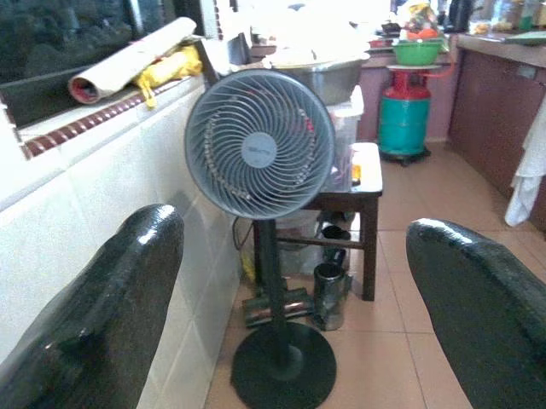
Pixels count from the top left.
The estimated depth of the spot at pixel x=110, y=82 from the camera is 510 millimetres.
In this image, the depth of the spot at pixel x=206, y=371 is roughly 873 millimetres.
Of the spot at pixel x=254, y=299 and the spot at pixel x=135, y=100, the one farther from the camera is the spot at pixel x=254, y=299.
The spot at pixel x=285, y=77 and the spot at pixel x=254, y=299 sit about 751 millimetres from each other.
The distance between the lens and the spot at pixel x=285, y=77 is 547 millimetres.
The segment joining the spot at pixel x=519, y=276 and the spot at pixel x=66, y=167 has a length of 458 millimetres.
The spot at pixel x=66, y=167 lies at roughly 410 millimetres from the camera.
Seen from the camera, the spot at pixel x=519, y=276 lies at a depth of 66 millimetres.
